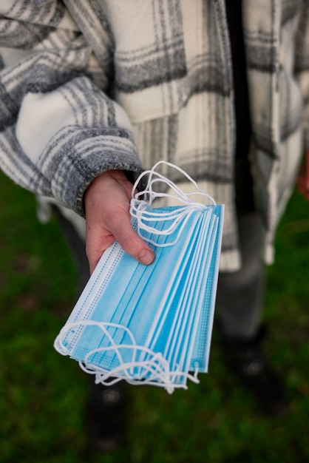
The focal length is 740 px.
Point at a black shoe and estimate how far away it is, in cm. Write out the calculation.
Pixel: (255, 372)
Edges: (233, 338), (282, 412)
Span in the image = √((282 - 233)² + (412 - 338)²) = 89 px
Actual span ≈ 20.0 cm
Distance from the camera = focal length · actual span / span in the image = 740 · 20.0 / 89 = 166.3 cm
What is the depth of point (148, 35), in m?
0.985
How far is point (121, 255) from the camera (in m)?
0.884
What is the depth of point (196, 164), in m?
1.147
